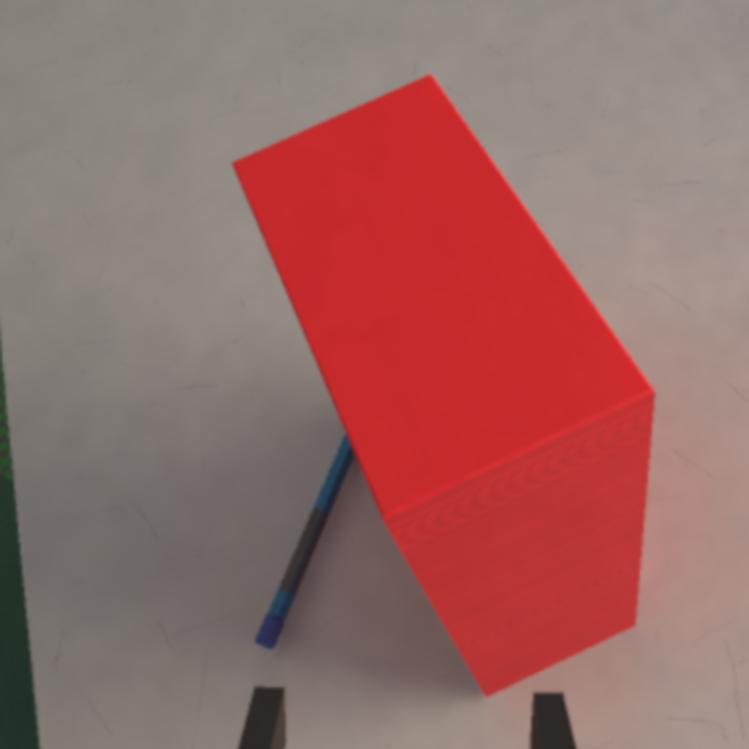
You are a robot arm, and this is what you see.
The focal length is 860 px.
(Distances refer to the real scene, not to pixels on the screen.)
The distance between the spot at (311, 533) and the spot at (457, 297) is 0.208 m.
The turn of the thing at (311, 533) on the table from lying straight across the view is 68 deg.
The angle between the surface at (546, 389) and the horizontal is 0 deg.
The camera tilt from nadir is 34 deg.
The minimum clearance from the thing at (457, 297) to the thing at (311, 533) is 0.005 m.
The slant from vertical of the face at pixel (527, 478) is 0 deg.
